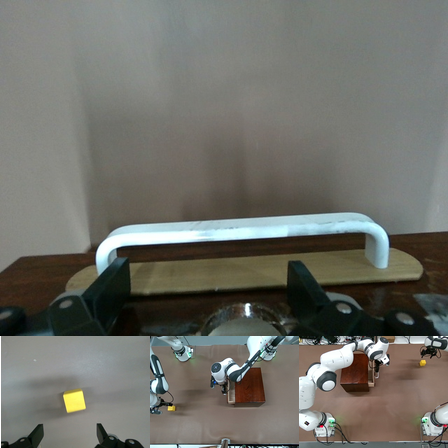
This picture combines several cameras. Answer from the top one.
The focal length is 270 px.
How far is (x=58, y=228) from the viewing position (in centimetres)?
31.6

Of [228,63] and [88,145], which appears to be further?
[88,145]

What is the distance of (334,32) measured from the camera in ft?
0.839

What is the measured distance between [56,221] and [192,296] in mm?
238

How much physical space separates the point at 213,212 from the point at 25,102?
0.226 m

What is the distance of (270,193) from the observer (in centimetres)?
30.7

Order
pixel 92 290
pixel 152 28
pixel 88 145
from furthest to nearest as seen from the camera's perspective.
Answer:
pixel 88 145 > pixel 152 28 > pixel 92 290

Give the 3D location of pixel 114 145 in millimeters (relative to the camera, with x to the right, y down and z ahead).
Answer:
(-118, -27, 287)

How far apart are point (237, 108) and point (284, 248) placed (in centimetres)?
15.0

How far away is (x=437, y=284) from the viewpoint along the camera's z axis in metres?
0.155

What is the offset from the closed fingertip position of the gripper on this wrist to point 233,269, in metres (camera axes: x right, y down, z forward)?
(0.015, -0.001, 0.006)

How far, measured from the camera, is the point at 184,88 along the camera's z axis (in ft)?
0.887

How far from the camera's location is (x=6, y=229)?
1.034 feet

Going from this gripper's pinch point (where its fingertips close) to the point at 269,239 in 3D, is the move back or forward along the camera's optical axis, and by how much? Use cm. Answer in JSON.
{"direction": "forward", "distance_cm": 3.5}

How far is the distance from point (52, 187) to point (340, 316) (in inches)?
12.27

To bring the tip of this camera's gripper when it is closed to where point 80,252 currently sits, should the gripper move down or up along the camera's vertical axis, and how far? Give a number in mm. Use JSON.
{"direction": "down", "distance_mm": 36}

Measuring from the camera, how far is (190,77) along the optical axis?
267 mm

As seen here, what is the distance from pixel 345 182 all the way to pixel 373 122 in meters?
0.070

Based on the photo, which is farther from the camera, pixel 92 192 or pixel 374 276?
pixel 92 192

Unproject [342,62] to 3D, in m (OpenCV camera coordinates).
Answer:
(0.114, -0.107, 0.264)

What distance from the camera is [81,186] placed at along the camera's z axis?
301 millimetres

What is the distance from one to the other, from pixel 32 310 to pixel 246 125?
22.5 centimetres

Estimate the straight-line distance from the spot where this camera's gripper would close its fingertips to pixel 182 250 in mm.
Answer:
35

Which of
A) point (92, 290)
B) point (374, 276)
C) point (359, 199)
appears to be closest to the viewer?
point (92, 290)

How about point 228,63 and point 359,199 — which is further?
point 359,199

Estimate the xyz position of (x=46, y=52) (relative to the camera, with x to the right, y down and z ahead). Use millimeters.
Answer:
(-172, -113, 258)

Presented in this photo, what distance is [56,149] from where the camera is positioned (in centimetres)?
28.7
